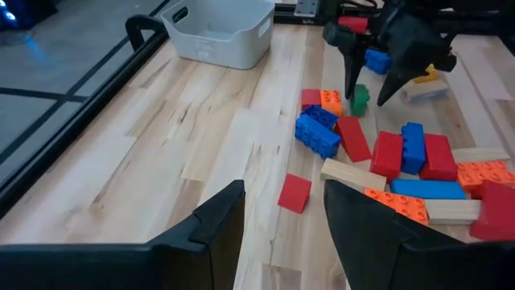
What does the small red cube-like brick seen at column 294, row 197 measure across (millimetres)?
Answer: about 32 mm
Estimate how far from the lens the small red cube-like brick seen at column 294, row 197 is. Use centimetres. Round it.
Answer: about 31 cm
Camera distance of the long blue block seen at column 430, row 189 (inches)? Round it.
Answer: about 12 in
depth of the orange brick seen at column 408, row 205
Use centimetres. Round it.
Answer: about 28 cm
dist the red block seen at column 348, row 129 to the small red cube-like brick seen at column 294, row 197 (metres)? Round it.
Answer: about 0.13 m
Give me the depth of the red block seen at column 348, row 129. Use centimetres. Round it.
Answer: about 36 cm
